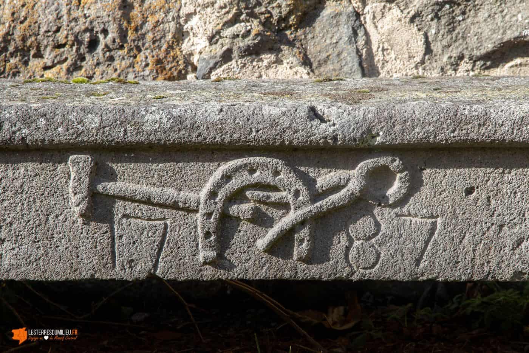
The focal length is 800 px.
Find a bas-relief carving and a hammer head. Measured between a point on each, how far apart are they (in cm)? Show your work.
Bas-relief carving: at (251, 205), depth ~ 107.8 cm
Hammer head: at (81, 184), depth ~ 106.0 cm
Gap in the image plane ~ 22.6 cm
Depth gap = 107.8 - 106.0 = 1.8 cm
Total distance = sqrt(gap in the image plane**2 + depth gap**2) = sqrt(22.6**2 + 1.8**2) = 22.7 cm
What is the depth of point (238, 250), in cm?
109.0
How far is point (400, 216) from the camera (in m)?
1.08
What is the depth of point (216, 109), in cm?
101.9
